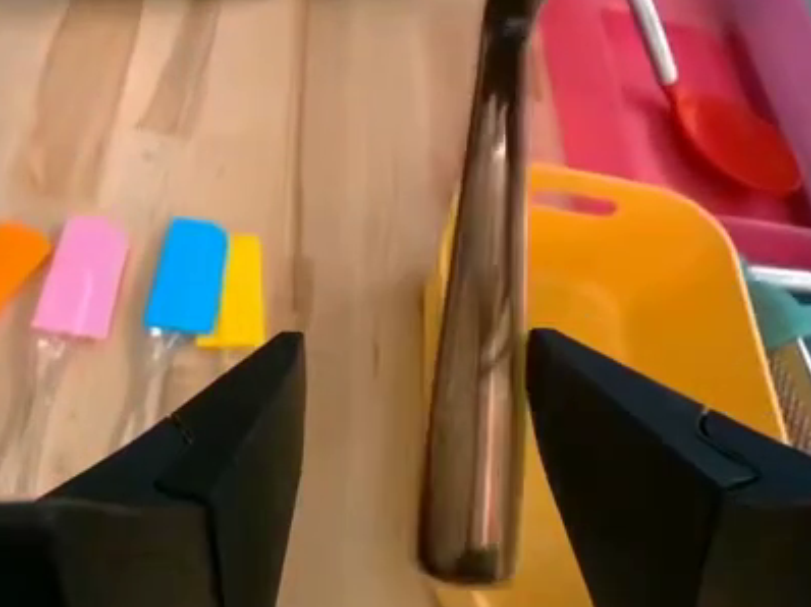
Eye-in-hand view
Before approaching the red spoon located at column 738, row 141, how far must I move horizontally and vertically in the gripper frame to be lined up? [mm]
245 millimetres right, then 33 millimetres down

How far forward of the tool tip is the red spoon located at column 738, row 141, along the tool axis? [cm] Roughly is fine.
about 36 centimetres

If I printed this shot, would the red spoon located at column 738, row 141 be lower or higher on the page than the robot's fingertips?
higher

